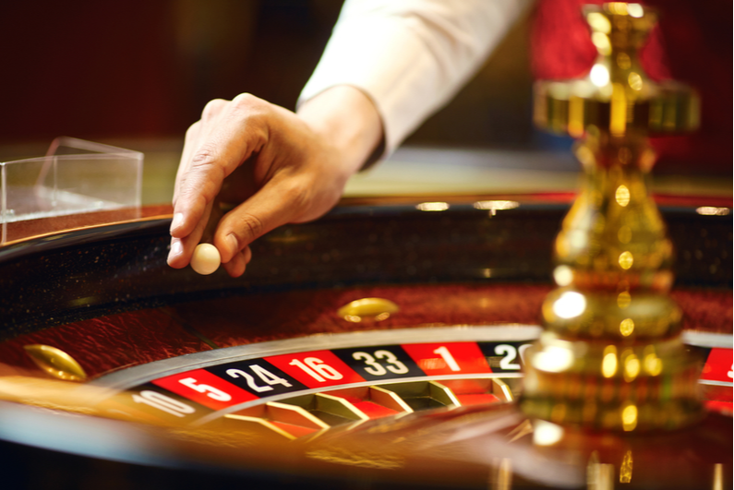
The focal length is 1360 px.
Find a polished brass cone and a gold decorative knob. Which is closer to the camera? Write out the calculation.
Polished brass cone: pixel (612, 250), depth ≈ 68.3 cm
Gold decorative knob: pixel (55, 363), depth ≈ 86.1 cm
Comparison: 68.3 < 86.1
Answer: polished brass cone
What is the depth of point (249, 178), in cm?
100.0
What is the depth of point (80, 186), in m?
1.080
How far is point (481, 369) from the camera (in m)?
0.945
